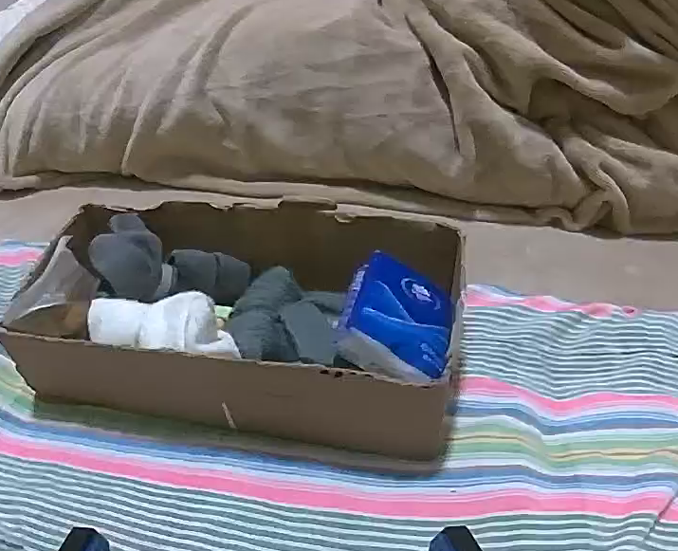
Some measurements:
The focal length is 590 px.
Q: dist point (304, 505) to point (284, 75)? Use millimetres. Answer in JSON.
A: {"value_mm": 386}
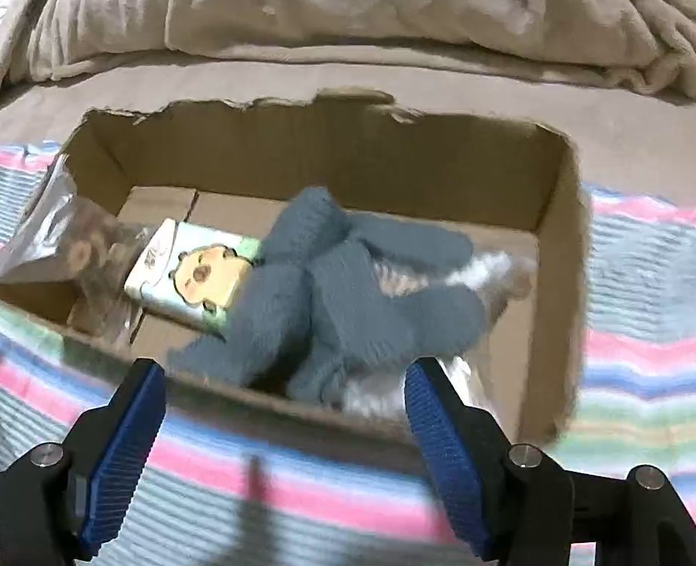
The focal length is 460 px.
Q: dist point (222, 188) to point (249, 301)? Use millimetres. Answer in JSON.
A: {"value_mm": 104}
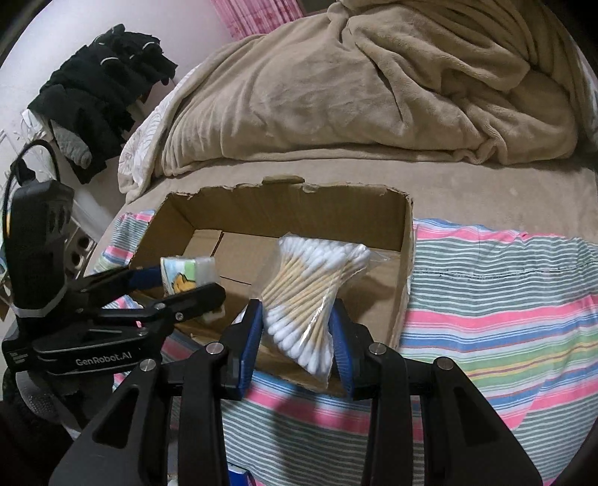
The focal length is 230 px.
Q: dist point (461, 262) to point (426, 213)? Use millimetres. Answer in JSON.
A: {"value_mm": 89}
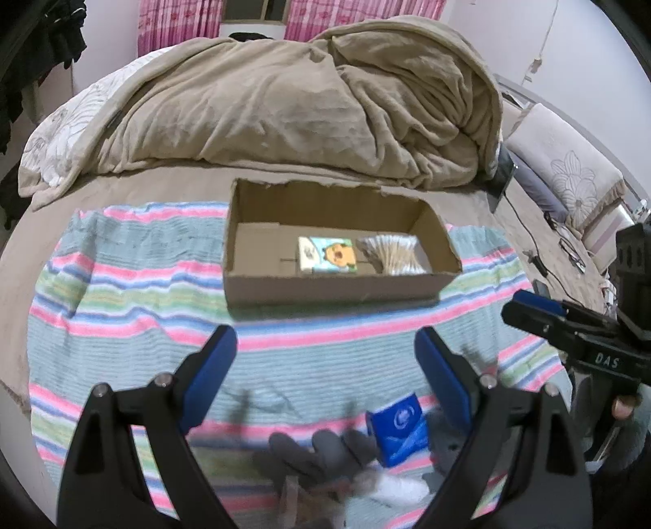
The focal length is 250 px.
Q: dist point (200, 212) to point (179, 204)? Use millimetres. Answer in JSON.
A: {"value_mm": 41}
